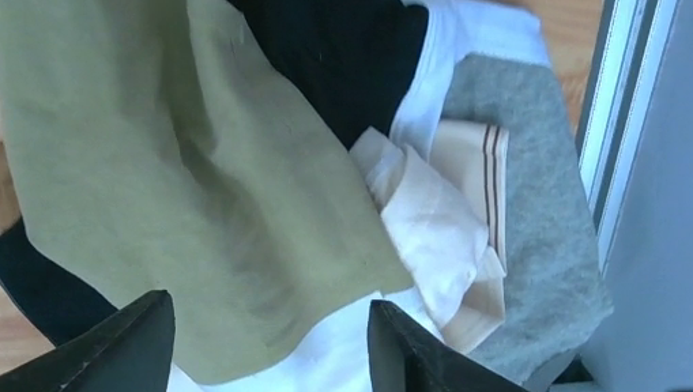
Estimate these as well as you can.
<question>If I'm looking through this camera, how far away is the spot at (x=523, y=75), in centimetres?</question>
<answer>About 23.6 centimetres</answer>
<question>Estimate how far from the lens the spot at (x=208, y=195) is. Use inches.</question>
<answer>About 7.4 inches</answer>
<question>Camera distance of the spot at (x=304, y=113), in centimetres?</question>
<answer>About 19.5 centimetres</answer>
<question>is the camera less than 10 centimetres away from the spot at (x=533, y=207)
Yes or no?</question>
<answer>No</answer>
